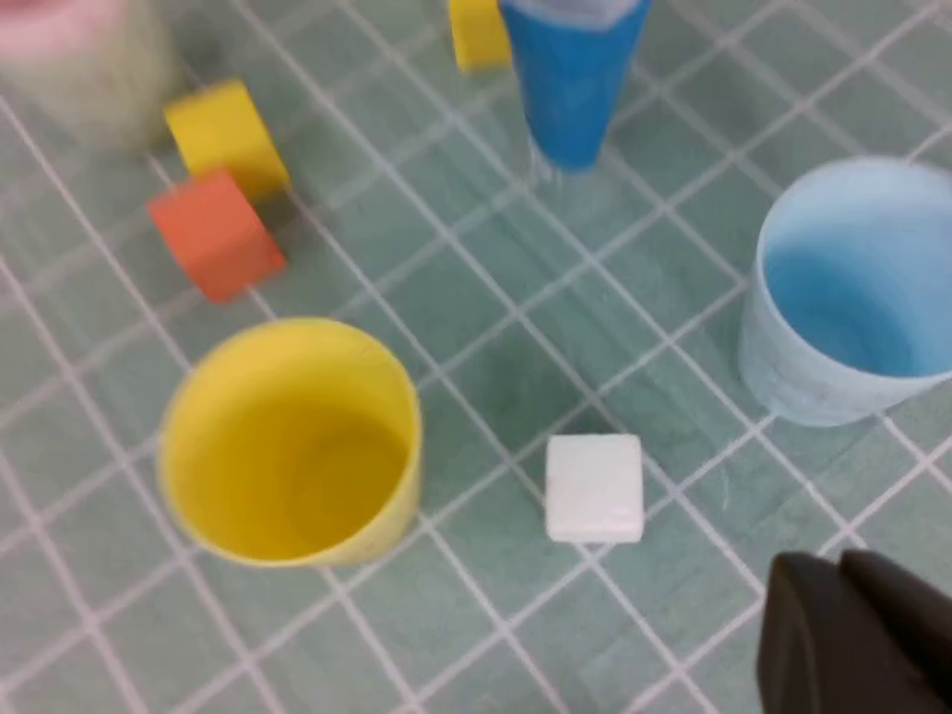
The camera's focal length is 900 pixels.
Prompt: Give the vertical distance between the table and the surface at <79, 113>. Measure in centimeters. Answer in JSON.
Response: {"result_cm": 3.8}

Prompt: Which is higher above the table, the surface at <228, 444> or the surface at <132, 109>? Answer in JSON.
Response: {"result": "surface at <228, 444>"}

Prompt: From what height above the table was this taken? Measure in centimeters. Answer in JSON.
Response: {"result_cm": 34.1}

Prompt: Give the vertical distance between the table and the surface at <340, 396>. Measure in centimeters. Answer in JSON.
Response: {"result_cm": 3.5}

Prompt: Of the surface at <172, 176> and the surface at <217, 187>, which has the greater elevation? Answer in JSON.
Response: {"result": "surface at <217, 187>"}

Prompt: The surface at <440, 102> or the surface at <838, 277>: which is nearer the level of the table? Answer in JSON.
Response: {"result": "surface at <440, 102>"}

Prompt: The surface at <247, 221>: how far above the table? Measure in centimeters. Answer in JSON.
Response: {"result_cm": 3.6}

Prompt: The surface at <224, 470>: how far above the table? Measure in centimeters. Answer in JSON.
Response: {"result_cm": 5.3}

